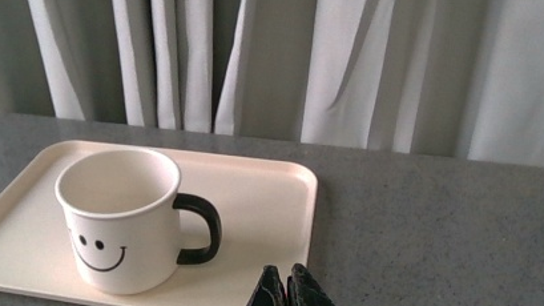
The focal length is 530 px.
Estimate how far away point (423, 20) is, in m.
0.52
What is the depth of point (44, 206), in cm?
52.5
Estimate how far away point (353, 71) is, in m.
0.55
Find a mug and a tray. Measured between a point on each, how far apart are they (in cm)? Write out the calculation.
Mug: pixel (119, 196), depth: about 46.5 cm
Tray: pixel (12, 249), depth: about 47.1 cm
Difference across the image: about 10.8 cm
Depth difference = 47.1 - 46.5 = 0.6 cm
Distance = sqrt(difference across the image^2 + depth difference^2) = sqrt(10.8^2 + 0.6^2) = 10.8 cm
